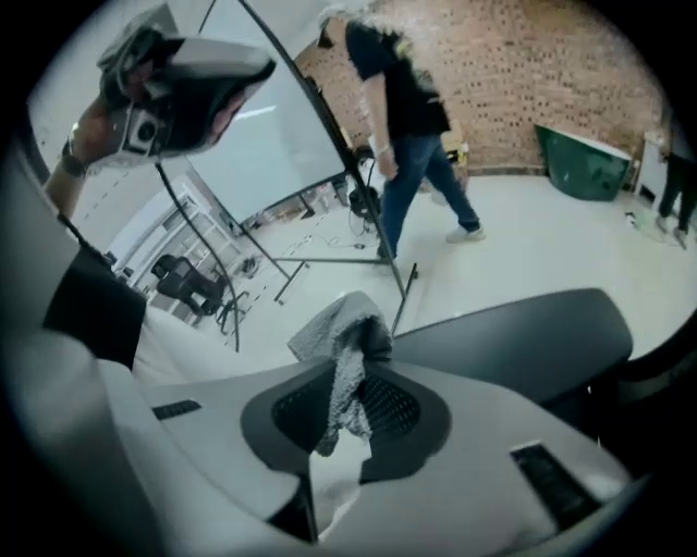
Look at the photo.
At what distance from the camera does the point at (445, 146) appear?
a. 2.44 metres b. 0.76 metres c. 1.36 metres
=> c
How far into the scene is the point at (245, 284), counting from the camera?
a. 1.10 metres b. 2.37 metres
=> b
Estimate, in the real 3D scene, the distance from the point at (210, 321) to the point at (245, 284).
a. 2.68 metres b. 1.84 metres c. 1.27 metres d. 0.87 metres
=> d
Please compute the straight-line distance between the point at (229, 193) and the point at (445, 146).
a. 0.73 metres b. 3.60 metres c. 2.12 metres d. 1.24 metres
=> c
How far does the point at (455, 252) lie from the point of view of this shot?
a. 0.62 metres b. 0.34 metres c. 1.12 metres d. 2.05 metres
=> c
